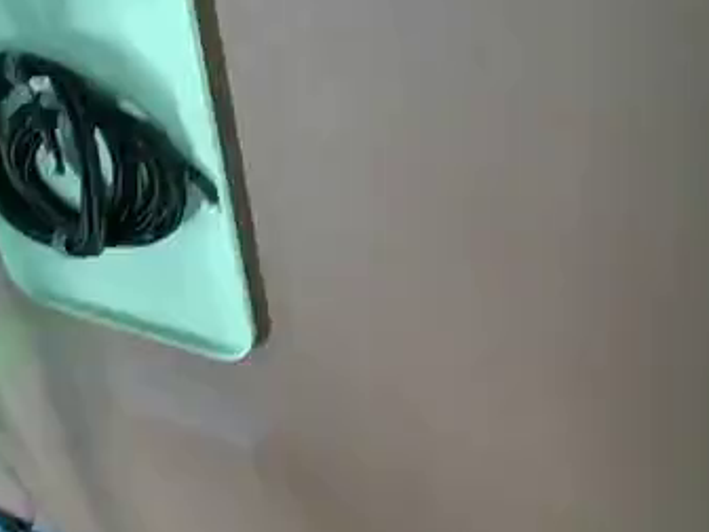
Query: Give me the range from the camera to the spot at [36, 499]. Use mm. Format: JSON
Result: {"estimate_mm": 1015}
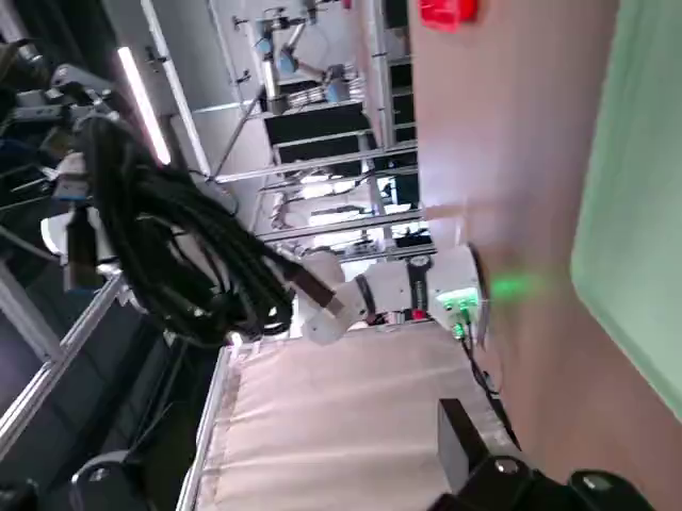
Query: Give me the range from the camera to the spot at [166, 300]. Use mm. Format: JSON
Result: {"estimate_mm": 345}
